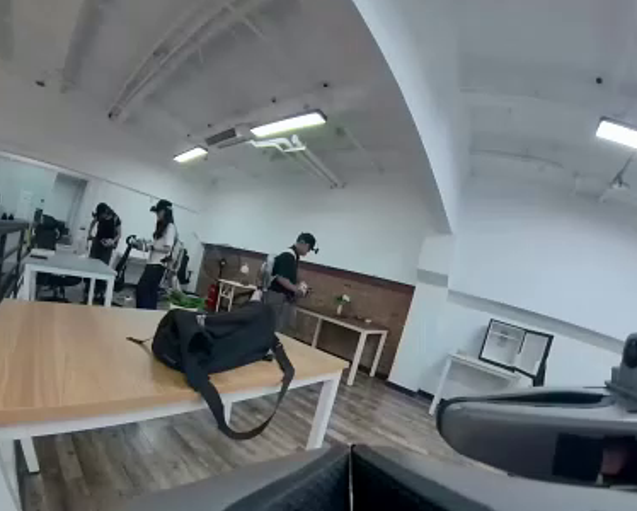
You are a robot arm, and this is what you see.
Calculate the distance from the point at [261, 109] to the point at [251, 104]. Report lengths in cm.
Close to 16.7 cm.
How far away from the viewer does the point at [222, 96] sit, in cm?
The camera is 370.6 cm from the point at [222, 96].
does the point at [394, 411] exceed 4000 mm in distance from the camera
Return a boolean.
false
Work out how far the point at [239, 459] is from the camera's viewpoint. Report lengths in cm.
About 109.3 cm.
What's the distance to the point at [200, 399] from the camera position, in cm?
49.9 cm or so.
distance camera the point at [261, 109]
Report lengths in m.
I'd estimate 3.808 m.
